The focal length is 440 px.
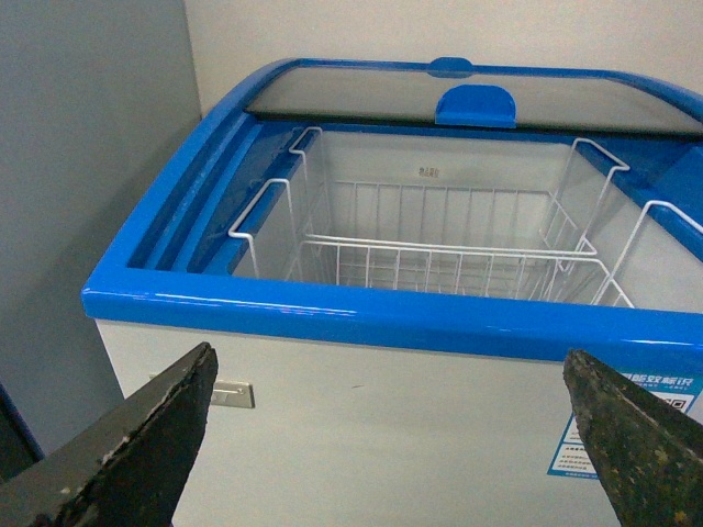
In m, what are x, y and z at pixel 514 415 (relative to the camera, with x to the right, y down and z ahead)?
(0.106, 0.094, 0.283)

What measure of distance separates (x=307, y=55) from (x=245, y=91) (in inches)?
11.25

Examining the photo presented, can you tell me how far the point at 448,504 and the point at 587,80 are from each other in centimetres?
58.8

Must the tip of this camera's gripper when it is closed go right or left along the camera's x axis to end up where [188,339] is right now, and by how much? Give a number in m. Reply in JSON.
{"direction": "left", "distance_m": 0.112}

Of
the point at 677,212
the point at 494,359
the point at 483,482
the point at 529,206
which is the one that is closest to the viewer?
the point at 494,359

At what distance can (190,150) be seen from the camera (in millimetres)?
369

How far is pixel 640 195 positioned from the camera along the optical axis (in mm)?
502

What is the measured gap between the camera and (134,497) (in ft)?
0.228

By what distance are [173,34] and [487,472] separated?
0.718 m

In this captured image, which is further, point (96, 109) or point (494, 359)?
point (96, 109)

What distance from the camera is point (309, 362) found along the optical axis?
0.908 feet

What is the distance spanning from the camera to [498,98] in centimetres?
43.1

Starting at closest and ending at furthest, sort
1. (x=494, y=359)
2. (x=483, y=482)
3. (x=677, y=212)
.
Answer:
1. (x=494, y=359)
2. (x=483, y=482)
3. (x=677, y=212)

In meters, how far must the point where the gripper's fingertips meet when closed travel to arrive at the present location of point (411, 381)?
0.184

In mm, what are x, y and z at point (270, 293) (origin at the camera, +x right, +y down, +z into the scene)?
(-48, 14, 262)

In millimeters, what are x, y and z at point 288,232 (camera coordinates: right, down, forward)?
(-73, -44, 510)

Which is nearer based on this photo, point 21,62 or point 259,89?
point 21,62

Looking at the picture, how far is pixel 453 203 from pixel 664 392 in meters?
0.524

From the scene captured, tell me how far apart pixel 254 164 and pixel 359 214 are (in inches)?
13.51

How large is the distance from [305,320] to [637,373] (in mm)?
199

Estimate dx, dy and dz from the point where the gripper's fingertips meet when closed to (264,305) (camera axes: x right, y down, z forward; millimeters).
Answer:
(-60, -1, 154)

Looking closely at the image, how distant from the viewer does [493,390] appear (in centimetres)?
27.4

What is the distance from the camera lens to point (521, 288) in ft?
2.239

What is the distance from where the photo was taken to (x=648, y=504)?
0.076 meters

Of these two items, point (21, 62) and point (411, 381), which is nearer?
point (411, 381)

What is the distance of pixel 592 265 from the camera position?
57.5 cm

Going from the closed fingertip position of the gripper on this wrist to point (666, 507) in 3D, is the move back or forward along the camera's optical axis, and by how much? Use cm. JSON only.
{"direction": "back", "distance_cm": 2.9}
